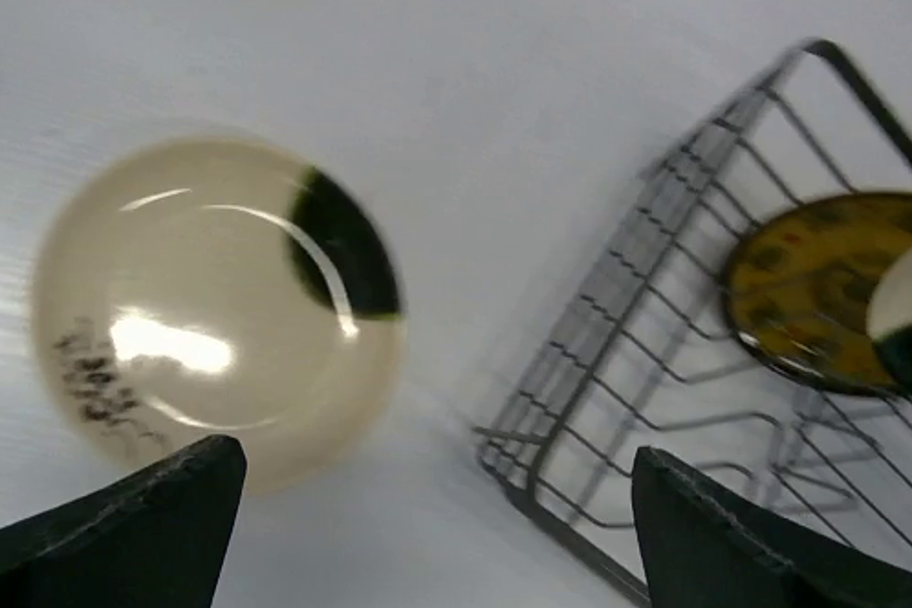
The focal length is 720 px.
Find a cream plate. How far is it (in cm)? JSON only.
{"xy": [217, 310], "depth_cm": 31.3}
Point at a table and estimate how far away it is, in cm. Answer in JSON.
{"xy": [482, 114], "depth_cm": 36.9}
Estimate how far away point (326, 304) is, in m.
0.333
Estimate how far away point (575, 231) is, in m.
0.391
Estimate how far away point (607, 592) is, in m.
0.397
